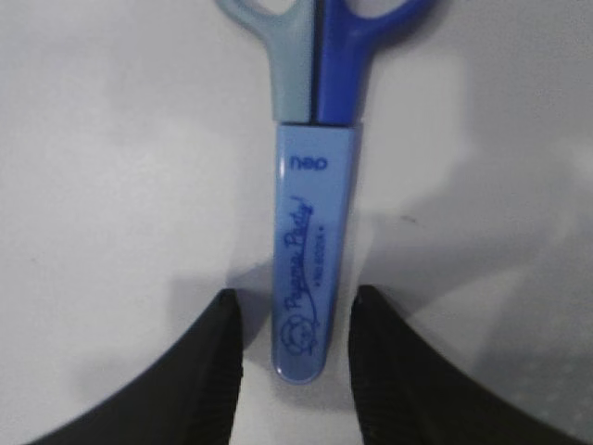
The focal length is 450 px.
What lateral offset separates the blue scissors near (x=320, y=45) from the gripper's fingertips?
Right 0.6 cm
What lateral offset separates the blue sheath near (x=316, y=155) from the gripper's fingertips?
Right 0.5 cm
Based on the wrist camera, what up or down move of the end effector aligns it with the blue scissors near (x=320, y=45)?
Up 6.3 cm
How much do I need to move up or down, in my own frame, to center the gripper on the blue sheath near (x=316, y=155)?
Up 4.0 cm
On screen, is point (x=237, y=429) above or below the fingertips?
Below
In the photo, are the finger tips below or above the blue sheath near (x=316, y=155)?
Below
